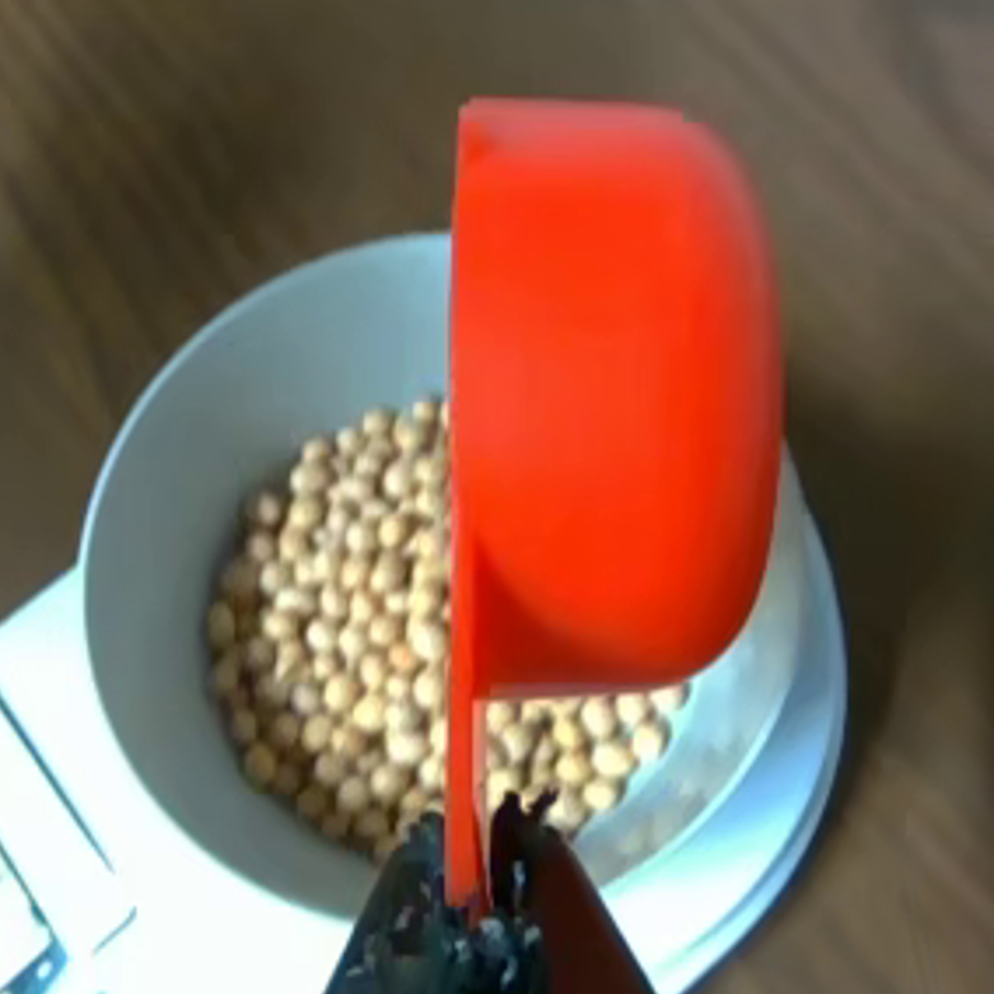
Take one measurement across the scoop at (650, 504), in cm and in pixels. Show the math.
Physical size: about 2.8 cm
Edge pixels: (451, 503), (770, 506)
Size in pixels = sqrt((770 - 451)^2 + (506 - 503)^2) = 319 px
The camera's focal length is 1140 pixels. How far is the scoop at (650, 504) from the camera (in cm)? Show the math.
Distance from the camera = focal length * physical size / size in pixels = 1140 * 2.8 / 319 = 10.0 cm
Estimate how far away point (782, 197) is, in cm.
30.2
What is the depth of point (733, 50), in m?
0.321
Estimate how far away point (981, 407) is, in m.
0.274
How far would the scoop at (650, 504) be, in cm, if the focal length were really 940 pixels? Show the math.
Distance from the camera = focal length * physical size / size in pixels = 940 * 2.8 / 319 = 8.3 cm
